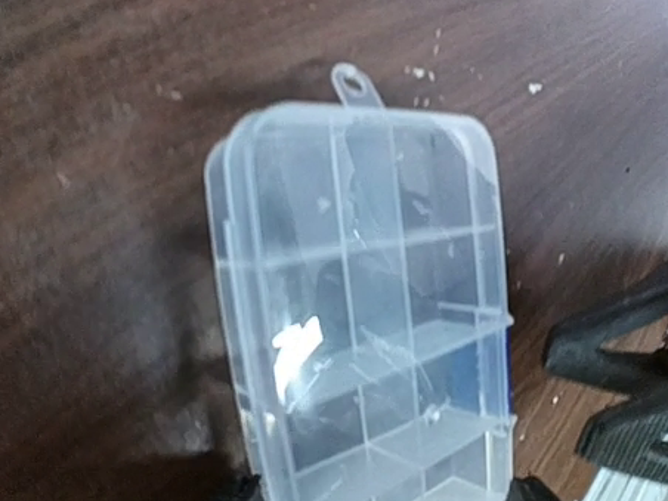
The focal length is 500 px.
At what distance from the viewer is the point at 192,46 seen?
9.1 cm

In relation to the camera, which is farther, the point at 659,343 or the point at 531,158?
the point at 659,343

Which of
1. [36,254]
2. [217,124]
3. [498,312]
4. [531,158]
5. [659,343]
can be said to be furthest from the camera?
[659,343]

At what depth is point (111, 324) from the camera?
0.272 ft

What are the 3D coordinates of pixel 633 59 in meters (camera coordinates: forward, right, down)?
(0.231, 0.167, -0.109)

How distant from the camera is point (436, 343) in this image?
0.11 meters

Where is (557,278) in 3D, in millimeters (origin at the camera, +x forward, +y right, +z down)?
(171, 83, 11)

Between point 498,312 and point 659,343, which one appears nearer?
point 498,312

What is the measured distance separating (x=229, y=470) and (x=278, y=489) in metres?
0.02

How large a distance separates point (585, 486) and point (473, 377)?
0.456ft

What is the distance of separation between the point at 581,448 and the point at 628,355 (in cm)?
5.5

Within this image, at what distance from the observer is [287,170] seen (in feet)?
0.32

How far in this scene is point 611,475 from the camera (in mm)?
214

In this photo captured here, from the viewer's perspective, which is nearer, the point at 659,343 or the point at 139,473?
the point at 139,473

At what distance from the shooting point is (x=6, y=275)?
0.236 feet

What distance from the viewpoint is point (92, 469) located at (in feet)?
0.26

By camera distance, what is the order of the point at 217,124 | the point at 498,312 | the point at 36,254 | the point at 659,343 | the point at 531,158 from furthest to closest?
the point at 659,343, the point at 531,158, the point at 498,312, the point at 217,124, the point at 36,254

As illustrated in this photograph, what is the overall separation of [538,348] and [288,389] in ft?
0.35

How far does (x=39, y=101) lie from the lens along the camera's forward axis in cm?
7.4

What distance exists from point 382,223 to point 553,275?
0.09 metres

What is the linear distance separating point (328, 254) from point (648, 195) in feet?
0.73

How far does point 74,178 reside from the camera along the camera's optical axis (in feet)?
0.26

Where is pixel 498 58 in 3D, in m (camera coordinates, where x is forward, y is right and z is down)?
(0.150, 0.054, -0.064)
